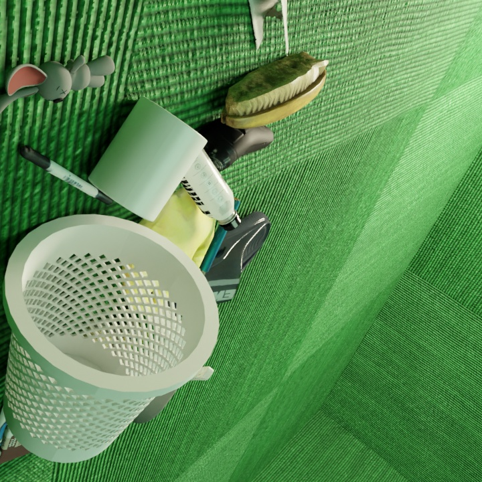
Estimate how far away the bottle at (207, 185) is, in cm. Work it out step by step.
Opposite edges: (193, 162), (236, 227)
Actual size across the line of sight ≈ 8.5 cm
Size in the image = sqrt((236 - 193)^2 + (227 - 162)^2) = 78 px
Focal length ≈ 610 px
Distance from the camera = focal length * actual size / size in the image = 610 * 8.5 / 78 = 66.5 cm
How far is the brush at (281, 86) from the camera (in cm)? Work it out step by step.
Opposite edges: (221, 114), (325, 70)
Actual size across the line of sight ≈ 13.0 cm
Size in the image = sqrt((325 - 221)^2 + (114 - 70)^2) = 113 px
Distance from the camera = focal length * actual size / size in the image = 610 * 13.0 / 113 = 70.2 cm
